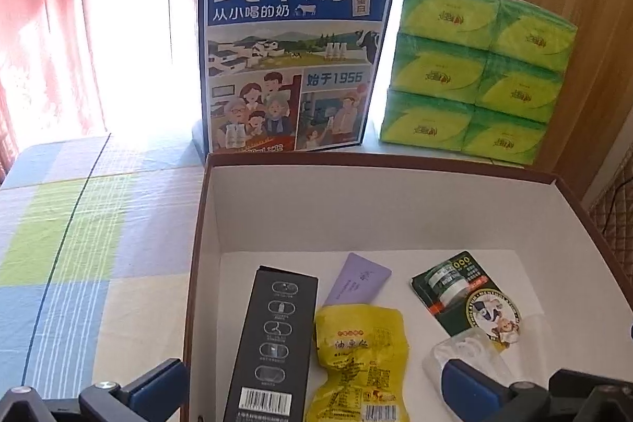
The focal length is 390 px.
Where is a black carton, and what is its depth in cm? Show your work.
Location: (266, 397)
Opposite edges: (234, 365), (307, 376)
Span in the image = sqrt((307 - 234)^2 + (376 - 365)^2) = 74 px
True span ≈ 4.3 cm
Distance from the camera = focal length * true span / span in the image = 390 * 4.3 / 74 = 22.7 cm
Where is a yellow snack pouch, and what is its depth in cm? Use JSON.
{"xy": [362, 343], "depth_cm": 30.0}
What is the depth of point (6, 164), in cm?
113.7
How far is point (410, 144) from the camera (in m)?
0.541
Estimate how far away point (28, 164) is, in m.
0.445
